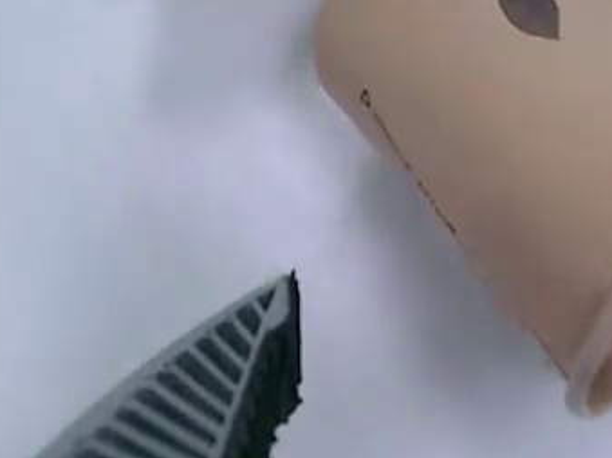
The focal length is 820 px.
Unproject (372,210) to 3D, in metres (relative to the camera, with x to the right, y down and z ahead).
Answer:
(0.017, -0.005, 0.211)

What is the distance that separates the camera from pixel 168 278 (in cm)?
23.4

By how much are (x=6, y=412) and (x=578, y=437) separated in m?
0.165

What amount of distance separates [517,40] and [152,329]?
0.148 m

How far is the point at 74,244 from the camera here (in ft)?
0.807

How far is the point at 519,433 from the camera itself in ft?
0.651

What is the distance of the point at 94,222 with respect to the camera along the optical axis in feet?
0.797

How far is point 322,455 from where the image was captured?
22.1 cm

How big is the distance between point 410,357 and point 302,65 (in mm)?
80

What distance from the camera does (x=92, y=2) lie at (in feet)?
0.786

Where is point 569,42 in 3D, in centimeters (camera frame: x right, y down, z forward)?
(4.0, -2.8, 12.0)

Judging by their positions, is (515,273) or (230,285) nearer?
(515,273)

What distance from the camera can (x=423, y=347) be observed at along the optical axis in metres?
0.208

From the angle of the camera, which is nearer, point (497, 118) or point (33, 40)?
point (497, 118)

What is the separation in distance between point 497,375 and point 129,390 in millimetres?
117

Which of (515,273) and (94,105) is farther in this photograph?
(94,105)

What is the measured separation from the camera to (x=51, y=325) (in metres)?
0.250

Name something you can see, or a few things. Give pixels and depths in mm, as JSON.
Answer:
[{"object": "paper cup", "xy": [564, 119], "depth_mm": 115}]
